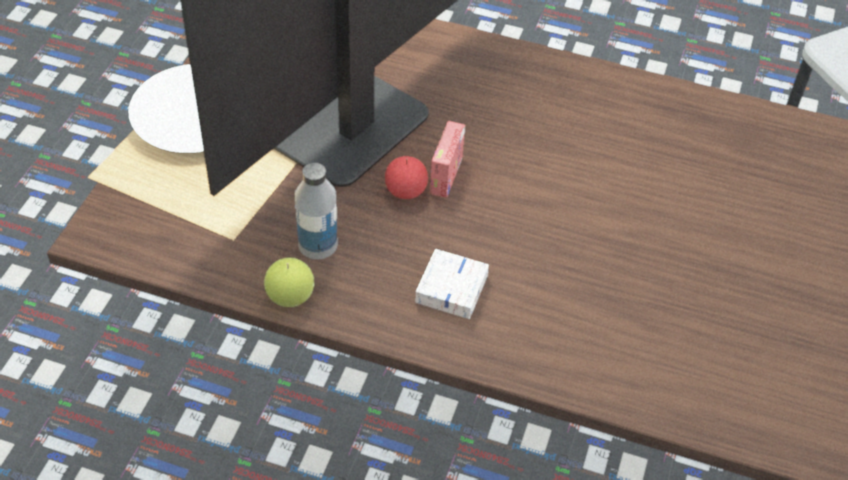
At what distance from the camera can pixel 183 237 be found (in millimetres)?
1677

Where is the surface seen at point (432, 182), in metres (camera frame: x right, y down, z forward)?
(0.012, -0.084, 1.726)

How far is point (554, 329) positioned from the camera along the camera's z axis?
62.79 inches

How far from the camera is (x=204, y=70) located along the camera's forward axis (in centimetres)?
145.7

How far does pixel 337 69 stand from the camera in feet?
5.60

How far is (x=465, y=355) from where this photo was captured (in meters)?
1.56

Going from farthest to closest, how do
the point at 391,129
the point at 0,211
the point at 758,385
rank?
the point at 0,211
the point at 391,129
the point at 758,385

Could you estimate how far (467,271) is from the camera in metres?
1.62

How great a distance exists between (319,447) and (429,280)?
0.89 metres

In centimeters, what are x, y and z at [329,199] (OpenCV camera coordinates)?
(-12.6, -5.4, 158.5)

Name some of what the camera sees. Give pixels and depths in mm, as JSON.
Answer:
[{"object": "box", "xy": [447, 159], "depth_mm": 1695}]

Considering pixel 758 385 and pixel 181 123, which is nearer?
pixel 758 385

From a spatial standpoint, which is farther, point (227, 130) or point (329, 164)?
point (329, 164)

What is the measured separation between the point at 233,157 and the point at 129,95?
153.0 cm

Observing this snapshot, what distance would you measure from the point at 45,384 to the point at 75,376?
62 mm

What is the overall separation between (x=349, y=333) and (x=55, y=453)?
1.05 metres

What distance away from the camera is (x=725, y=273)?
1.67 metres

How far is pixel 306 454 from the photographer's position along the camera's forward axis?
7.799 ft
